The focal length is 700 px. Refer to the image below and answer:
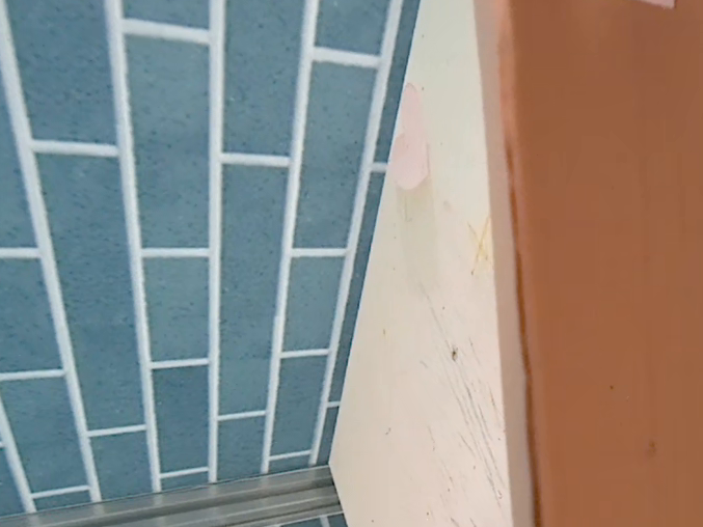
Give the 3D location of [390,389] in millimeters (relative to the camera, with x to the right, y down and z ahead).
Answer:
(25, 78, 471)

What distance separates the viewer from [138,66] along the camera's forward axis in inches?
15.87

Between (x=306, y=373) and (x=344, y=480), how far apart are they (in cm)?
9.1

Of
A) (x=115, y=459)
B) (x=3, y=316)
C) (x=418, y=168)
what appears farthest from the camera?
(x=115, y=459)

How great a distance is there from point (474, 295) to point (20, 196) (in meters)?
0.234

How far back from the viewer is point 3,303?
0.475m

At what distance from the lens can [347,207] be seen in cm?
48.3

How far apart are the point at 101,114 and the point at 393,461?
0.237m

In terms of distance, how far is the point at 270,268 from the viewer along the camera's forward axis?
50.2cm

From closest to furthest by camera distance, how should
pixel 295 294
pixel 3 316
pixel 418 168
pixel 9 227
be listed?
pixel 418 168 < pixel 9 227 < pixel 3 316 < pixel 295 294

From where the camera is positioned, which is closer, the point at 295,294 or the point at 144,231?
the point at 144,231

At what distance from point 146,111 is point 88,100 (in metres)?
0.024

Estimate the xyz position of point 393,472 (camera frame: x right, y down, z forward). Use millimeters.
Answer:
(25, 132, 476)

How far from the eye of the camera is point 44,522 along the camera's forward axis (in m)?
0.605

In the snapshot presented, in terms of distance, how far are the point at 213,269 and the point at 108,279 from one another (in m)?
0.055

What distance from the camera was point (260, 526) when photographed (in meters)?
0.643

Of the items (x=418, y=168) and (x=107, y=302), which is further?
(x=107, y=302)

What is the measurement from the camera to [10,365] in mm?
507

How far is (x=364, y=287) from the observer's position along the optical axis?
50.4 cm

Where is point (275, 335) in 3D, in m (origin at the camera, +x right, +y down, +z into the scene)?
(-0.051, 0.052, 0.544)

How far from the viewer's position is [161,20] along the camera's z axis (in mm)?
390

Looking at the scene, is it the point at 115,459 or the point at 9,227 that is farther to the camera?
the point at 115,459

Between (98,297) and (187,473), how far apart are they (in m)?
0.198
